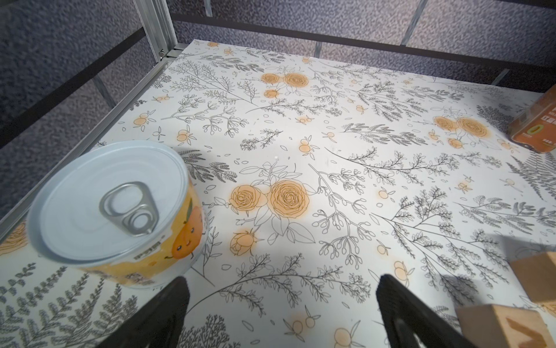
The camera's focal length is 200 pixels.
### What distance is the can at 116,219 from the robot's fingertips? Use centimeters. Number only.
9.0

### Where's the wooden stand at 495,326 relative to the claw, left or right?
right

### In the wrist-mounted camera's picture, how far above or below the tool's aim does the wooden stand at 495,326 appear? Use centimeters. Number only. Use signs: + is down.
4.6

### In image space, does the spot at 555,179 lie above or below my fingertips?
above

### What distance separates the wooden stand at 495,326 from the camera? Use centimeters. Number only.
12.1

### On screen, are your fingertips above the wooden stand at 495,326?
yes

